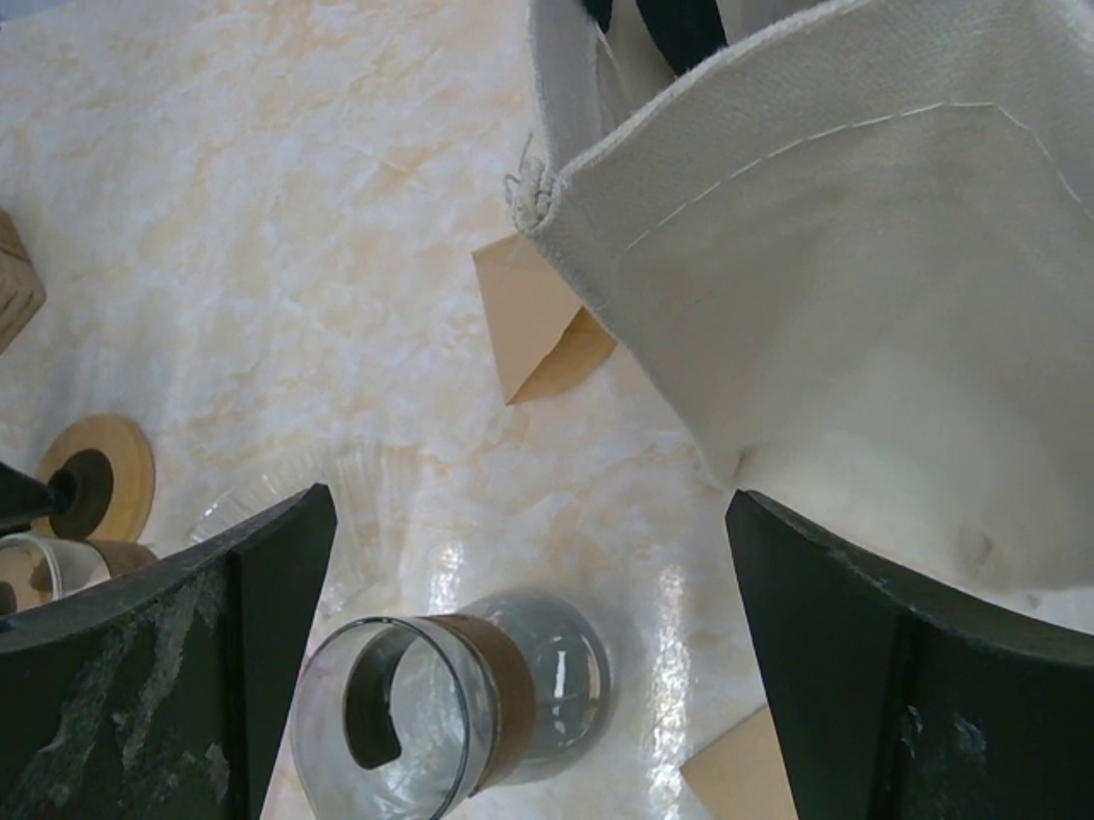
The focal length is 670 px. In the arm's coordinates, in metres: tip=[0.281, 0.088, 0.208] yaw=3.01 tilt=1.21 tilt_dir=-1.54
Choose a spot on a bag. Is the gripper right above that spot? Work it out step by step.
Bag: pixel (829, 231)
Spot straight below the gripper: (690, 571)
Offset right in the image ≈ 0.069 m
Offset up in the image ≈ 0.051 m
Image right, in the arm's axes = (cos(yaw), sin(yaw)) = (cos(3.01), sin(3.01)) = (-0.991, 0.131)
Image up, in the arm's axes = (-sin(yaw), cos(yaw)) = (-0.131, -0.991)
Move = offset right × image right + offset up × image up = 0.069 × (-0.991, 0.131) + 0.051 × (-0.131, -0.991) = (-0.075, -0.042) m
Target = tip + move = (0.281, 0.088) + (-0.075, -0.042) = (0.206, 0.046) m
Length of the move = √((-0.075)² + (-0.042)²) = 0.086 m
Lined up (within 0.02 m)? 0.086 ≥ 0.02, so no
